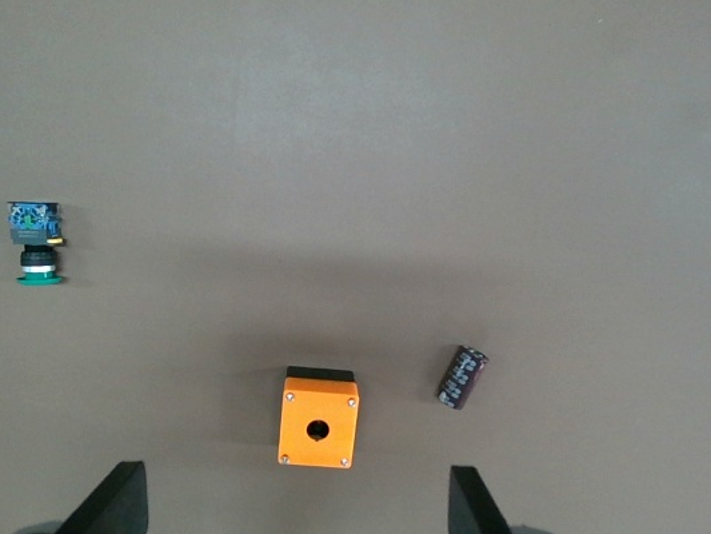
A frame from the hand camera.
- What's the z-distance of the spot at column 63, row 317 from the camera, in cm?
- approximately 51.1 cm
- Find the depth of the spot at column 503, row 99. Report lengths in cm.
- approximately 50.5 cm
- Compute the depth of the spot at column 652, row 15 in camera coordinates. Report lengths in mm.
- approximately 501 mm
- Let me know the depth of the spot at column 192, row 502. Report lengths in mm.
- approximately 561 mm
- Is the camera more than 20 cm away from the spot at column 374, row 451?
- yes
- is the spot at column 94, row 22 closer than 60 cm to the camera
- yes
